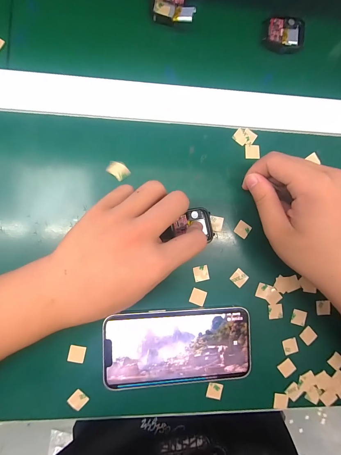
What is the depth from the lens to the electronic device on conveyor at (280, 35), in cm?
25.7
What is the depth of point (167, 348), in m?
0.226
